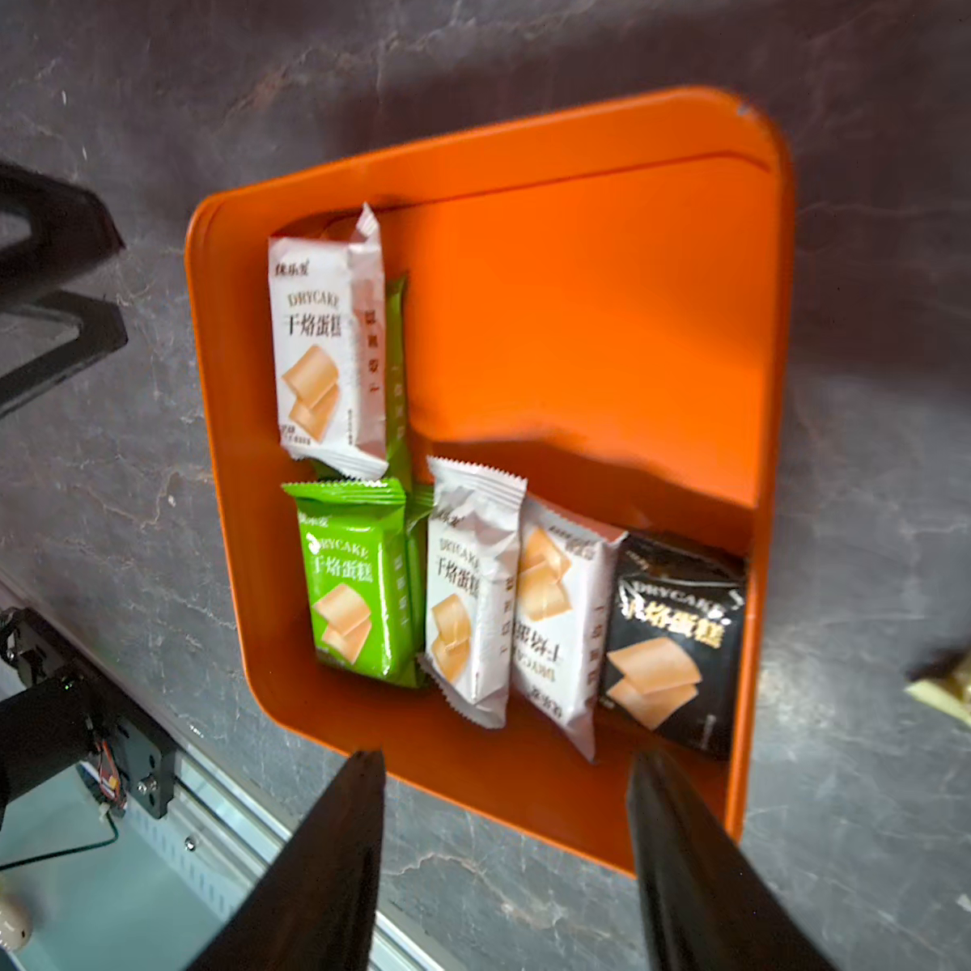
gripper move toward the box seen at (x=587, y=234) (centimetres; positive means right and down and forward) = (3, -7, 13)
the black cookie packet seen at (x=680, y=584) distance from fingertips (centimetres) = 9
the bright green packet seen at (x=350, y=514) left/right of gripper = left
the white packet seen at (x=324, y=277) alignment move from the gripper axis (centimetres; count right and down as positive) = (-7, -6)
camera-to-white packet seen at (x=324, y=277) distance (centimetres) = 20
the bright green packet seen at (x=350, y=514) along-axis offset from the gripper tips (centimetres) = 12
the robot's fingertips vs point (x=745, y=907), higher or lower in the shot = higher
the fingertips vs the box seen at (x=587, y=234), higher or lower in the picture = lower
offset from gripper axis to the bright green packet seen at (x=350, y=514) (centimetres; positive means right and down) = (-6, 2)
